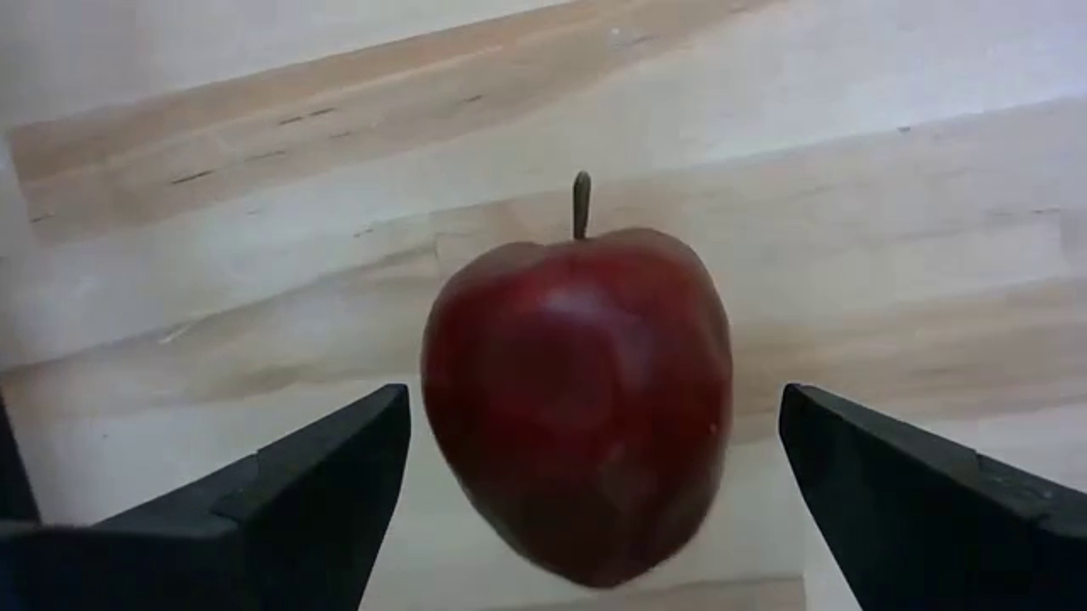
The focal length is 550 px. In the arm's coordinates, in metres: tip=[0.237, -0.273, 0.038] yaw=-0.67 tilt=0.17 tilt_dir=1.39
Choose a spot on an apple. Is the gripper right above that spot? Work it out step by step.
Apple: pixel (578, 399)
Where the gripper would land: (599, 406)
Gap right in the picture ≈ -0.003 m
Gap up in the picture ≈ 0.008 m
Picture right, in the arm's axes = (cos(yaw), sin(yaw)) = (cos(-0.67), sin(-0.67)) = (0.784, -0.621)
Picture up, in the arm's axes = (-sin(yaw), cos(yaw)) = (0.621, 0.784)
Move = gap right × picture right + gap up × picture up = -0.003 × (0.784, -0.621) + 0.008 × (0.621, 0.784) = (0.003, 0.008) m
Goal = tip + move = (0.237, -0.273) + (0.003, 0.008) = (0.240, -0.265) m
Length of the move = √(0.003² + 0.008²) = 0.009 m
Lined up (within 0.02 m)? 0.009 < 0.02, so yes
